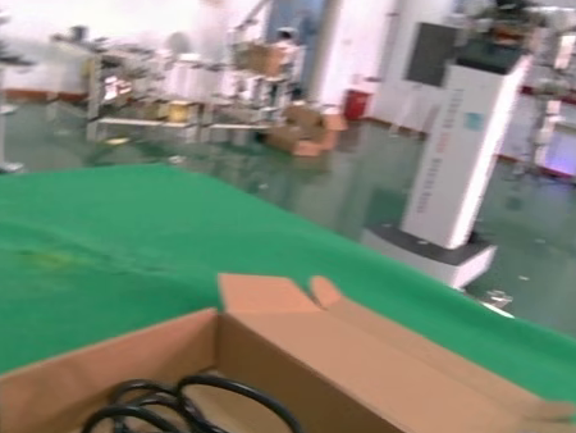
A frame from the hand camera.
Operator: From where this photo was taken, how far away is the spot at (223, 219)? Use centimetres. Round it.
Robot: ~77 cm
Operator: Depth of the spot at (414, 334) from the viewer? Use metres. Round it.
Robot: ~0.55 m
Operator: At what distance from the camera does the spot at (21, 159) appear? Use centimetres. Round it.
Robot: ~344 cm
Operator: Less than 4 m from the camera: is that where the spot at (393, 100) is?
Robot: no
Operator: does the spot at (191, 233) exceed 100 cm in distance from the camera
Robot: no
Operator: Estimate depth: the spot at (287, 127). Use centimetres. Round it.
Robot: ~526 cm
